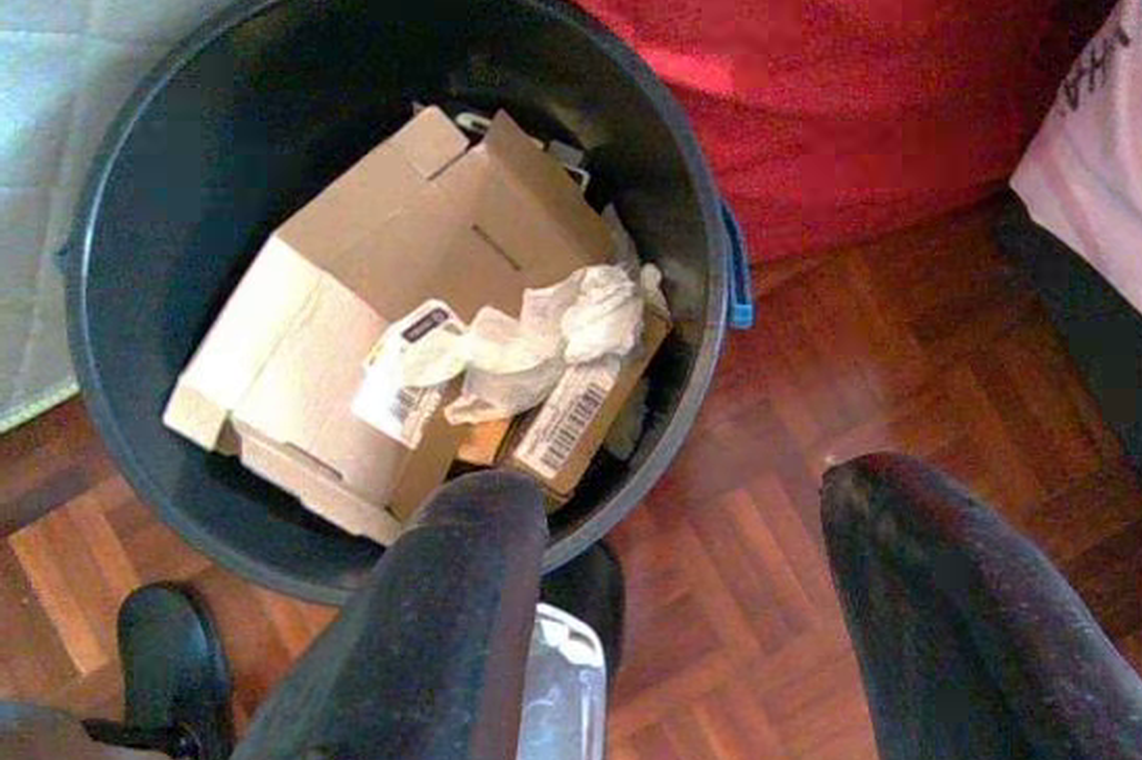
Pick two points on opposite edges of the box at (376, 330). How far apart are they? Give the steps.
True size: about 22.8 cm
Endpoints: (266, 476), (524, 135)
Apparent size = sqrt((524 - 266)^2 + (476 - 135)^2) = 428 px
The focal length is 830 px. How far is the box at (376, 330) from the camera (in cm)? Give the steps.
Distance = focal length * true size / apparent size = 830 * 22.8 / 428 = 44.2 cm
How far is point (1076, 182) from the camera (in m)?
0.441
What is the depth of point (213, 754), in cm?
61.7
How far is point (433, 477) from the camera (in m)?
0.467
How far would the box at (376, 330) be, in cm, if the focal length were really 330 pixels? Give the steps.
Distance = focal length * true size / apparent size = 330 * 22.8 / 428 = 17.6 cm
